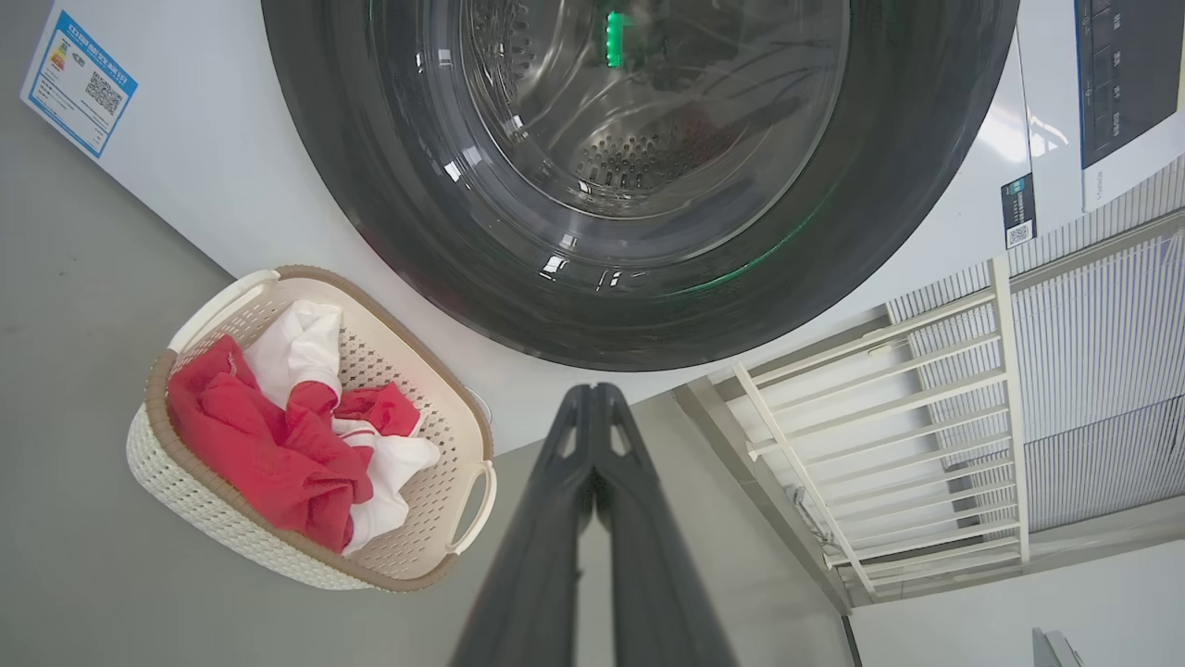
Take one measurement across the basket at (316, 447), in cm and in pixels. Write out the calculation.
Real size ≈ 23.5 cm
Edge pixels: (235, 551), (408, 331)
Apparent size = √((408 − 235)² + (551 − 331)²) = 280 px
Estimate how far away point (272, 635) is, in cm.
37.5
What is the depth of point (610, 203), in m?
0.41
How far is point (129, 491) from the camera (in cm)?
33.5
